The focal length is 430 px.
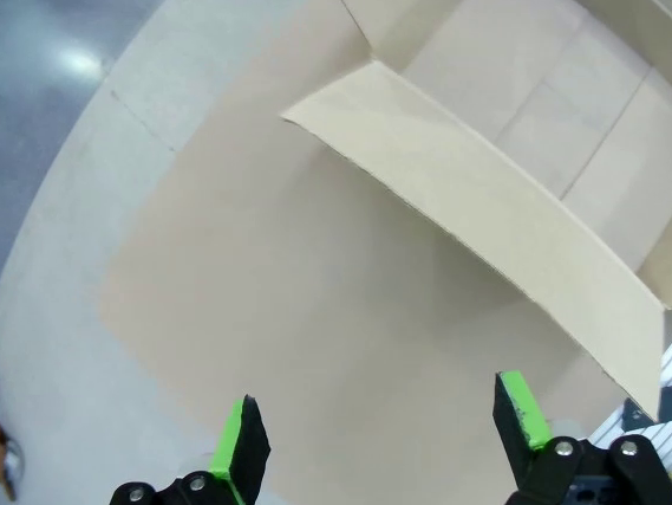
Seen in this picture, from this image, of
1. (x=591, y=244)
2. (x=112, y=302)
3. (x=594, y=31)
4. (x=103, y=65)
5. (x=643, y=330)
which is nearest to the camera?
(x=643, y=330)

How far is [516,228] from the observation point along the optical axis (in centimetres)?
27.5

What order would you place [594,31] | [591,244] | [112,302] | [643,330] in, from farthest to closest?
[112,302] > [594,31] > [591,244] > [643,330]

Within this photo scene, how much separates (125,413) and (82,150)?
110.1 centimetres

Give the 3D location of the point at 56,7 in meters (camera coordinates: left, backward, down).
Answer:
(1.392, -1.545, -1.231)

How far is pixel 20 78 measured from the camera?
1598 mm

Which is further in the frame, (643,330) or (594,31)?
(594,31)

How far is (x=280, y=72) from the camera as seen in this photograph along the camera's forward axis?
458 millimetres

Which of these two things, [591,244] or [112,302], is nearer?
[591,244]

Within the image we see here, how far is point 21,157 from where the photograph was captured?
160.2 cm

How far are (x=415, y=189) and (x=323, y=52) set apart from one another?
0.903 feet

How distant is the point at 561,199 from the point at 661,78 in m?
0.217

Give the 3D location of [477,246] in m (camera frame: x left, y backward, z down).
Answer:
(-0.085, -0.248, -0.004)

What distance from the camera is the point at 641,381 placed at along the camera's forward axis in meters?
0.239

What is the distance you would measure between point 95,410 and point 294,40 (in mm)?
1781

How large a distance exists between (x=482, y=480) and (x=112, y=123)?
66.31 inches

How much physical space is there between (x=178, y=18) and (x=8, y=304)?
155.2cm

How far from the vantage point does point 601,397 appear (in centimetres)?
41.0

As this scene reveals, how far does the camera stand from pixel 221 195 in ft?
1.580

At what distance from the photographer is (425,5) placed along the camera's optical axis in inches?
13.67

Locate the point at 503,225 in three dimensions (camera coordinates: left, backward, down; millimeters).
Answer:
(-112, -271, -19)

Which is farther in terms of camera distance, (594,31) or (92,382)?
(92,382)

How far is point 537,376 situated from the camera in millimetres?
426
